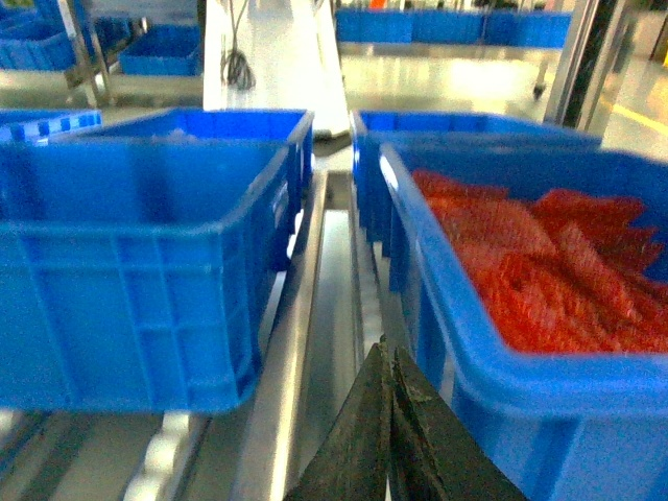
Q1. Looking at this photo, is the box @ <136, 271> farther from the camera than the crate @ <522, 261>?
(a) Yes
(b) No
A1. b

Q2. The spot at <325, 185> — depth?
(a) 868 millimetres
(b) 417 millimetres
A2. a

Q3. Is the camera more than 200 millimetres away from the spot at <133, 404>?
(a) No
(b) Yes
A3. b

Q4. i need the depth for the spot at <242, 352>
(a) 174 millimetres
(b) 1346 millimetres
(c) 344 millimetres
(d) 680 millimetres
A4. c

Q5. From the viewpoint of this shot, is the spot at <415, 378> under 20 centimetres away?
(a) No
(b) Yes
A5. b

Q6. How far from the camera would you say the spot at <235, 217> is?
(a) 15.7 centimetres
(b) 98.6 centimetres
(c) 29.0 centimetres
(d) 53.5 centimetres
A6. c

